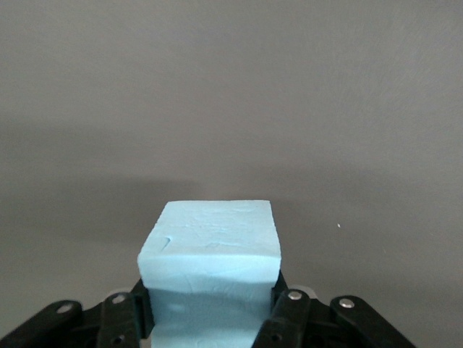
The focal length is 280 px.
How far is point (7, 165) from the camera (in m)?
0.293
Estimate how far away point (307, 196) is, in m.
0.299
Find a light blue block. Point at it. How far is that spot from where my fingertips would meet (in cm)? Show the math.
Where the fingertips would meet: at (216, 283), depth: about 16.4 cm
Light blue block: at (210, 257), depth: about 12.1 cm
Forward = object depth - fingertip depth = 12.1 - 16.4 = -4.3 cm
Right of the fingertips: about 0.0 cm
Down from the fingertips: about -2.7 cm
Total distance = sqrt(forward^2 + right^2 + down^2) = sqrt((-4.3)^2 + 0.0^2 + (-2.7)^2) = 5.1 cm
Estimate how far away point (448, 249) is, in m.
0.317
